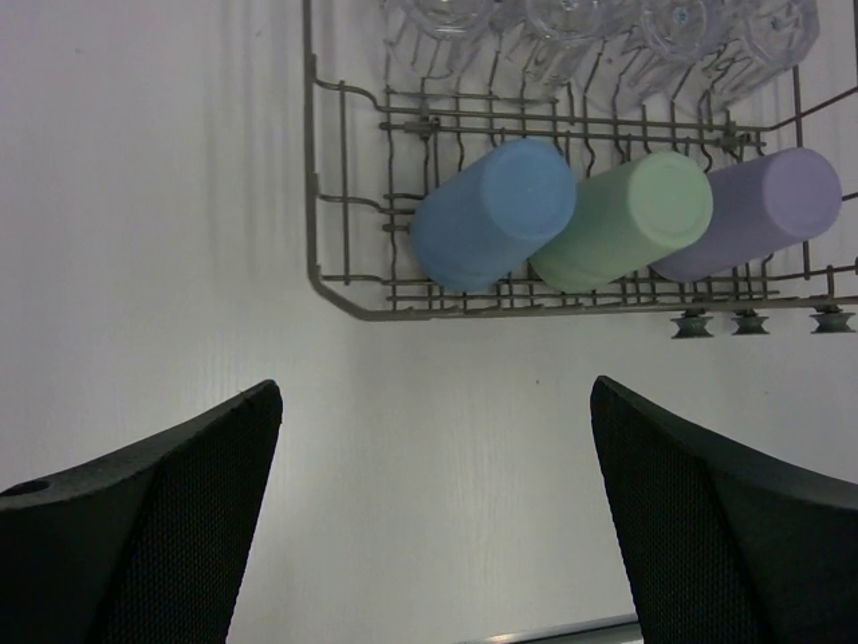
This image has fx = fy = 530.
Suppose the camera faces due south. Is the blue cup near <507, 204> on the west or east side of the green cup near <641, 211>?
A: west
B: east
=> B
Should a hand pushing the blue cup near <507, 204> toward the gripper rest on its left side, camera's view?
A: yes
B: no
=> B
